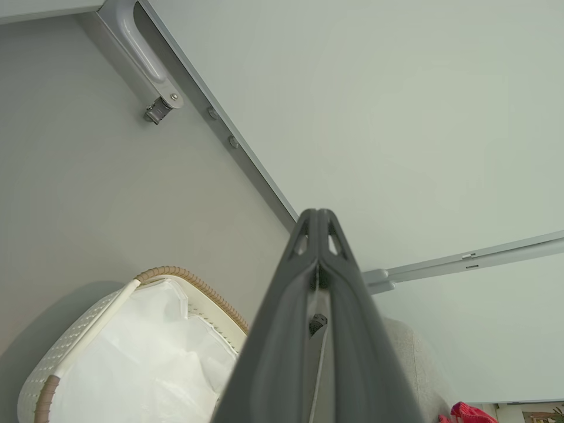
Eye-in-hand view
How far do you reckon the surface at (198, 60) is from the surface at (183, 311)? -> 52.2 centimeters
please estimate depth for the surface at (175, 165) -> 64.3 centimeters
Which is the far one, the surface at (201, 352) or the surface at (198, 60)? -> The surface at (198, 60)
